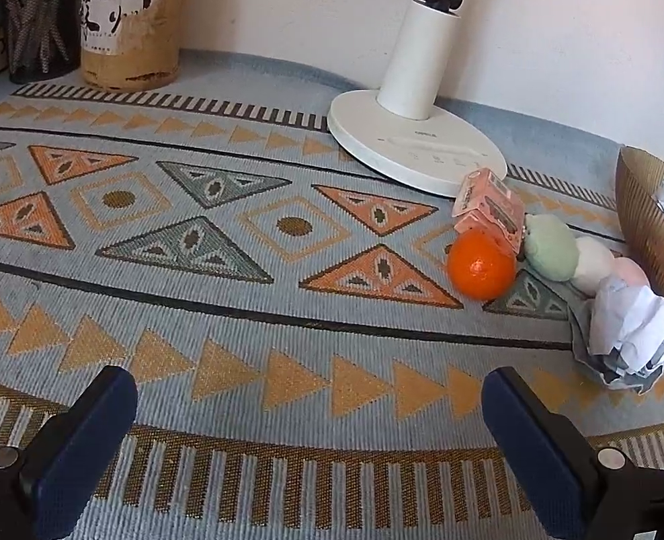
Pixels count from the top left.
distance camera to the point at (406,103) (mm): 325
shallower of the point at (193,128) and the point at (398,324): point at (398,324)
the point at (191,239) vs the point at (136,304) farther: point at (191,239)
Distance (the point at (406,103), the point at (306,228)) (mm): 174
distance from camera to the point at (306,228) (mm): 222
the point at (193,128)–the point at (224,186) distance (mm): 76
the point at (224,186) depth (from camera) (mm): 231
